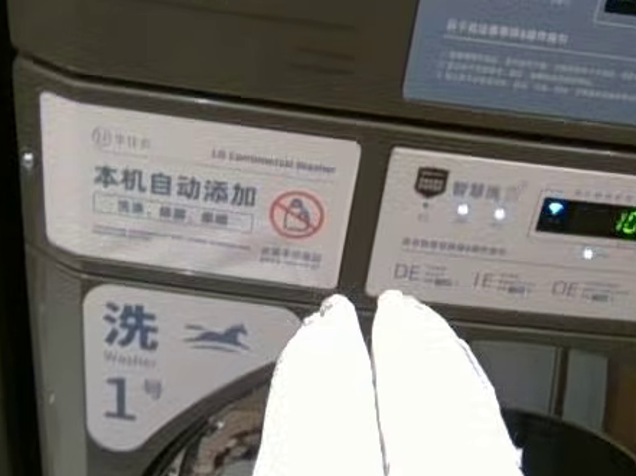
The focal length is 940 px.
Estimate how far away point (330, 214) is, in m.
0.573
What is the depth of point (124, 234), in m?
0.592
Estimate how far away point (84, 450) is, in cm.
71.8
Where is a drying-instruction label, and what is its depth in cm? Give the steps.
Pixel: (188, 195)
Opposite edges: (43, 171), (348, 219)
Size in the image = sqrt((348 - 43)^2 + (219 - 171)^2) = 309 px
Actual size ≈ 18.9 cm
Distance = focal length * actual size / size in the image = 940 * 18.9 / 309 = 57.5 cm
